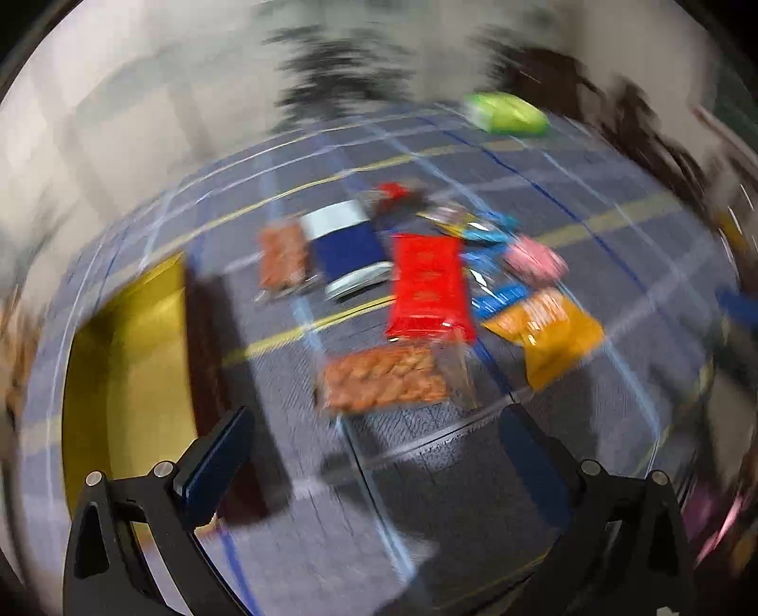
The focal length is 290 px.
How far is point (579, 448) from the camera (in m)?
0.145
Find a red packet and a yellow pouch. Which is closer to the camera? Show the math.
Red packet: pixel (430, 306), depth ≈ 20.5 cm
Yellow pouch: pixel (556, 334), depth ≈ 16.6 cm
Compare the depths: 16.6 < 20.5
Answer: yellow pouch
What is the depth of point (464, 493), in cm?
14.4
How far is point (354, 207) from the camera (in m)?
0.276
